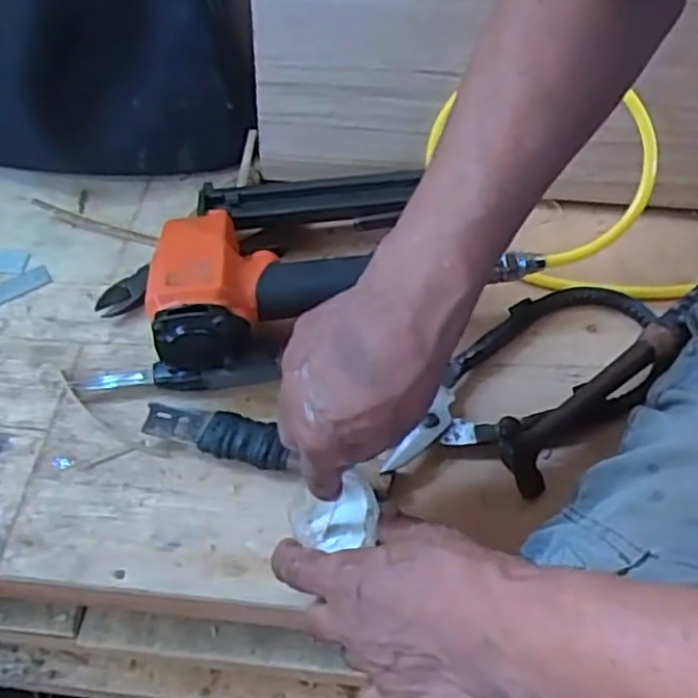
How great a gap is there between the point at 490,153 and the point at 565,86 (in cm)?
4.3

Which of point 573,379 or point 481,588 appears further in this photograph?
point 573,379

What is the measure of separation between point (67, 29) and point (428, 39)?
26.2 cm

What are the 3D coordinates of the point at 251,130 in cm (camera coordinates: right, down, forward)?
(-7.8, -17.5, 58.0)

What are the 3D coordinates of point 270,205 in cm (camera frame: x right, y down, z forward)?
(-5.7, -10.6, 53.5)

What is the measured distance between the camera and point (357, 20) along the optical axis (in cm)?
51.4

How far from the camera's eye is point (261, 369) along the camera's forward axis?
487 millimetres

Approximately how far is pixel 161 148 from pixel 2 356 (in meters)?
0.197

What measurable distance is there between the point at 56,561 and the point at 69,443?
77 mm

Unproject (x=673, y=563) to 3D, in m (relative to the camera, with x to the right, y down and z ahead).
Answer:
(0.140, 0.092, 0.309)

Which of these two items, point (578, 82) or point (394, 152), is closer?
point (578, 82)

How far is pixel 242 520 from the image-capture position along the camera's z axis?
0.449 meters

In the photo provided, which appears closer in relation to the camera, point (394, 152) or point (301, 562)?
point (301, 562)

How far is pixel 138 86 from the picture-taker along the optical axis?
55.7 cm

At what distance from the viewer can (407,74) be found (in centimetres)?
53.1

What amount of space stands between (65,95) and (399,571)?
0.428 meters

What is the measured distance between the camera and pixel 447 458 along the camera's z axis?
0.463 metres

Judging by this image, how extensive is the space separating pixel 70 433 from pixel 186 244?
14.6 cm

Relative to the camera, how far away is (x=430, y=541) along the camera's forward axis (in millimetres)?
336

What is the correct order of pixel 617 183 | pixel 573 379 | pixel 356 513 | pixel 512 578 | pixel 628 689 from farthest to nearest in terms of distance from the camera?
pixel 617 183 → pixel 573 379 → pixel 356 513 → pixel 512 578 → pixel 628 689

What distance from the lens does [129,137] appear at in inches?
22.22

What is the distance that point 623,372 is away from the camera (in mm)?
461

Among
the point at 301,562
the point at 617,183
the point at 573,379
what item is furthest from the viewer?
the point at 617,183
